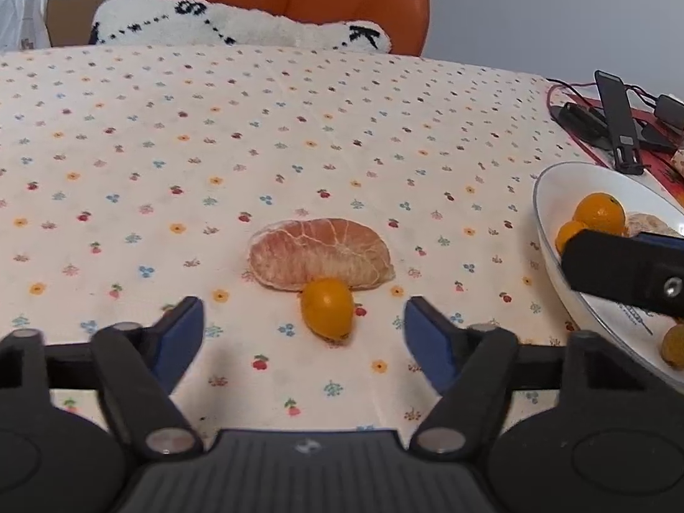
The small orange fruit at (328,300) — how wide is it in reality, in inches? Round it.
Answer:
1 inch.
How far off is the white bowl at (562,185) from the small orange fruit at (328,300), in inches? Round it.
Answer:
8 inches.
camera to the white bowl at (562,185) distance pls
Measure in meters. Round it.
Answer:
0.29 meters.
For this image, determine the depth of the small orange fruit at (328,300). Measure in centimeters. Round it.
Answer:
20 centimeters.
